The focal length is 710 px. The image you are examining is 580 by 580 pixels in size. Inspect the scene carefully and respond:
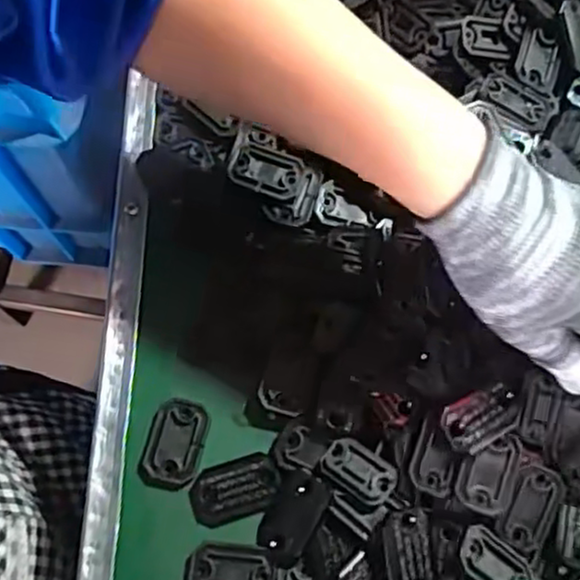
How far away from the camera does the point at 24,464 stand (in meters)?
0.463

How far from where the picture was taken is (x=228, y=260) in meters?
0.392

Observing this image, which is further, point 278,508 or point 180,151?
point 180,151

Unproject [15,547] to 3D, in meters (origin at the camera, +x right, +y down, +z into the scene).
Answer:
(-0.153, 0.144, 0.391)

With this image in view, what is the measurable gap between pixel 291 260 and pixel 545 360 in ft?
0.469

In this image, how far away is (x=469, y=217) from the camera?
0.276 metres

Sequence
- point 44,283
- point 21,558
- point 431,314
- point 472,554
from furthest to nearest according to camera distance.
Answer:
1. point 44,283
2. point 21,558
3. point 431,314
4. point 472,554

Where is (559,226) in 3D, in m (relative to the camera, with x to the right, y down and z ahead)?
(0.110, -0.026, 0.285)

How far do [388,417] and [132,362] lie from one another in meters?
0.140

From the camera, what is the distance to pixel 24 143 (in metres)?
0.524

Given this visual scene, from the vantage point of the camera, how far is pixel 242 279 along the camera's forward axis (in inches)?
15.21

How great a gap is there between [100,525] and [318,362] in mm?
135

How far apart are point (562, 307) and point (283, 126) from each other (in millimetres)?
141

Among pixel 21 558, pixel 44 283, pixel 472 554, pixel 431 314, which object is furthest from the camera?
pixel 44 283

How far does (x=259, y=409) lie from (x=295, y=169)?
136 mm

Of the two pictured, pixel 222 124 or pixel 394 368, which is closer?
pixel 394 368

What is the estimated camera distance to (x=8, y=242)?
0.694 m

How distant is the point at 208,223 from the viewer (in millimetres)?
402

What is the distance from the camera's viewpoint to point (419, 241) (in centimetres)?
36.1

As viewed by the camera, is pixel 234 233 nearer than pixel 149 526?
No

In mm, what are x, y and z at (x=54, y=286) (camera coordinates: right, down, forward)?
(-349, -4, 1066)

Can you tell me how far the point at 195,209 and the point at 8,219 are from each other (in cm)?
31.6

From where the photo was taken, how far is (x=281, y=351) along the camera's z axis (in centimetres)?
36.9
